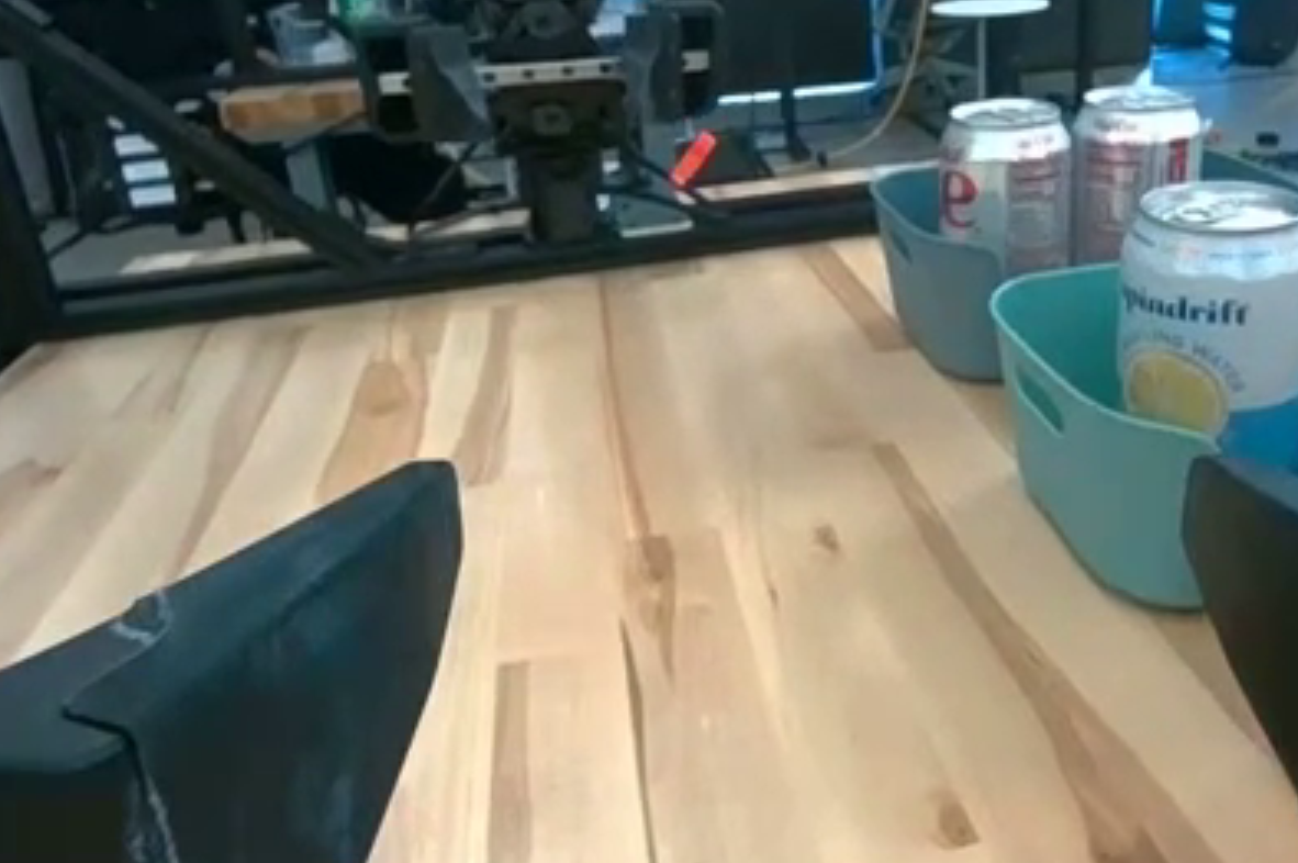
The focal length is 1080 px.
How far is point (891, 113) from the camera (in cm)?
385.8
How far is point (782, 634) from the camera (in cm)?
37.2
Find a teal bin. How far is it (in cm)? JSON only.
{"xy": [1101, 459], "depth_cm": 34.8}
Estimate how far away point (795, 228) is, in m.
0.78
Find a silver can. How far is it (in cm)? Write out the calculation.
Location: (1006, 139)
Edge pixels: (940, 186), (1069, 186)
Size in pixels = 1069 - 940 = 129 px
True size ~ 6.2 cm
Distance from the camera = focal length * true size / size in pixels = 1080 * 6.2 / 129 = 51.9 cm
